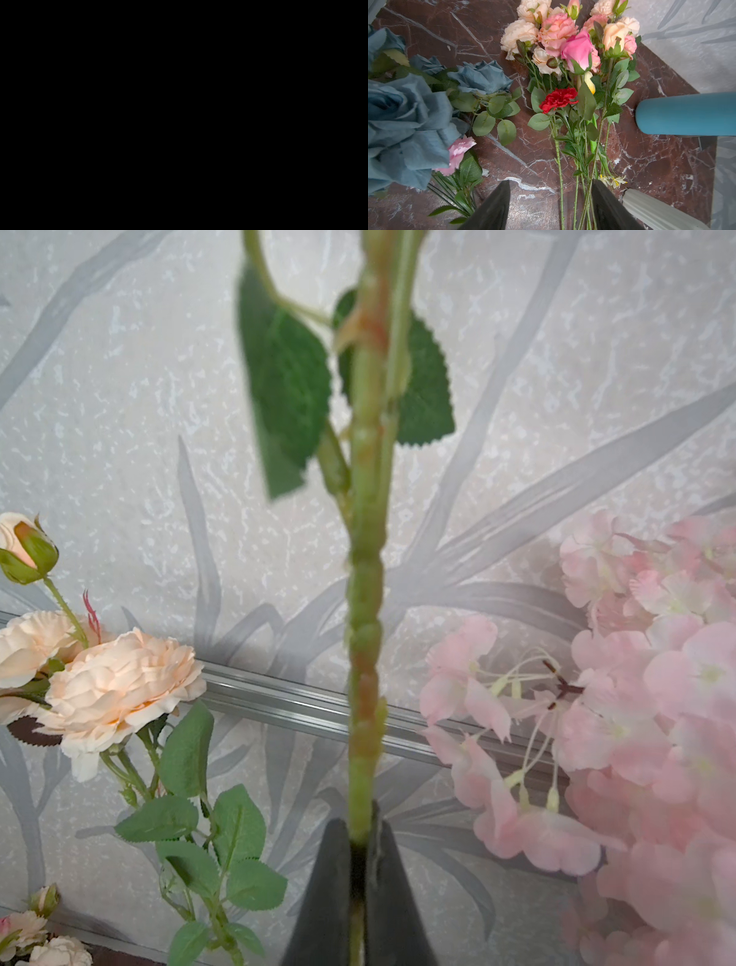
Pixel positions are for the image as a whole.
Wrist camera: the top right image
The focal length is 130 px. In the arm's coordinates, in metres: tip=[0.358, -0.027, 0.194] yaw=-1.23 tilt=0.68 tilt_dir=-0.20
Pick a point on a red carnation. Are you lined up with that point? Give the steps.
Red carnation: pixel (558, 99)
Going straight down, the gripper lands at: (517, 149)
Gap right in the picture ≈ 0.053 m
Gap up in the picture ≈ 0.085 m
Picture right, in the arm's axes = (cos(yaw), sin(yaw)) = (cos(-1.23), sin(-1.23)) = (0.334, -0.942)
Picture up, in the arm's axes = (-sin(yaw), cos(yaw)) = (0.942, 0.334)
Move = gap right × picture right + gap up × picture up = 0.053 × (0.334, -0.942) + 0.085 × (0.942, 0.334) = (0.098, -0.022) m
Goal = tip + move = (0.358, -0.027) + (0.098, -0.022) = (0.456, -0.049) m
Distance to move = √(0.098² + (-0.022)²) = 0.100 m
Lined up (within 0.02 m)? 0.100 ≥ 0.02, so no
